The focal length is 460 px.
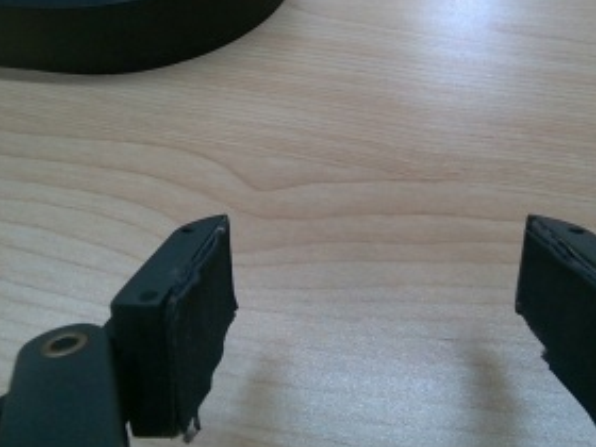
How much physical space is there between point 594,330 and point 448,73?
0.449 ft

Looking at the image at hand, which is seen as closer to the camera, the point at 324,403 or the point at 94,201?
the point at 324,403

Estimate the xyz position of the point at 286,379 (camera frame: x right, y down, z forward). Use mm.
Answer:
(-3, 40, 119)

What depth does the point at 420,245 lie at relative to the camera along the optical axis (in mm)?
137

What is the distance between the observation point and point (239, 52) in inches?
7.95

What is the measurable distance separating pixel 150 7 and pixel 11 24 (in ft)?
0.18

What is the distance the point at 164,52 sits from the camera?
19.5 centimetres

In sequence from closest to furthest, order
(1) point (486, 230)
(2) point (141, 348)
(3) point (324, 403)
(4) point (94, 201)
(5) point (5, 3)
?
(2) point (141, 348), (3) point (324, 403), (1) point (486, 230), (4) point (94, 201), (5) point (5, 3)

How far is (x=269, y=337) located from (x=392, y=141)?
0.08m

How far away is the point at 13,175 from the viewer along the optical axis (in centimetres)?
17.1

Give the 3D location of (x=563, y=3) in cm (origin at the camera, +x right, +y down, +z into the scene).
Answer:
(12.3, -10.3, 20.4)

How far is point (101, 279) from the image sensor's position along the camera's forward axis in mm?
142

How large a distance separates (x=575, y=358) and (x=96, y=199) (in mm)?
147

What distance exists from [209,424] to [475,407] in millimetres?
65

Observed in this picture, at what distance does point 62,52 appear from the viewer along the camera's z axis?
0.19 m

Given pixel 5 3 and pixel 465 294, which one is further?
pixel 5 3

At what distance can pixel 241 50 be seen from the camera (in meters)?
0.20

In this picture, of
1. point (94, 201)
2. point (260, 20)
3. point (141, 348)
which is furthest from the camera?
point (260, 20)

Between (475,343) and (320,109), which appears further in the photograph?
(320,109)

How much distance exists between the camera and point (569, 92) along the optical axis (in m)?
0.17

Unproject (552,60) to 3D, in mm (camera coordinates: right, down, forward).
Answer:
(105, -67, 181)

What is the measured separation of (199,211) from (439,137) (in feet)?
0.29

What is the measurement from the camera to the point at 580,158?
150 millimetres
